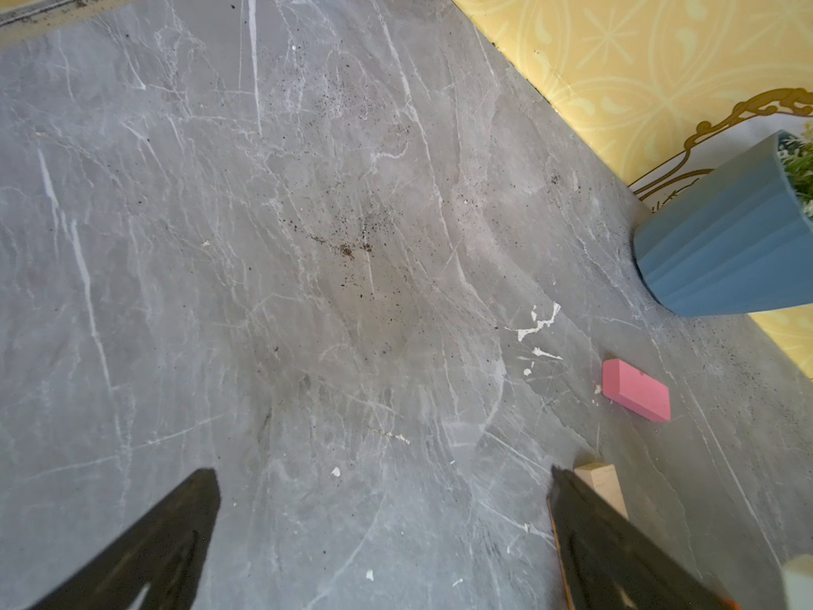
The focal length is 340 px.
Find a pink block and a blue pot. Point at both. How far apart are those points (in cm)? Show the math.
Pink block: pixel (631, 386), depth ≈ 27.5 cm
Blue pot: pixel (732, 253), depth ≈ 27.8 cm
Gap across the image ≈ 13.3 cm
Depth gap = 27.8 - 27.5 = 0.3 cm
Straight-line distance = sqrt(gap across the image^2 + depth gap^2) = sqrt(13.3^2 + 0.3^2) = 13.3 cm
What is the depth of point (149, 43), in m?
0.219
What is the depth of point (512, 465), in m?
0.228
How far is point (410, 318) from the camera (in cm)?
23.2
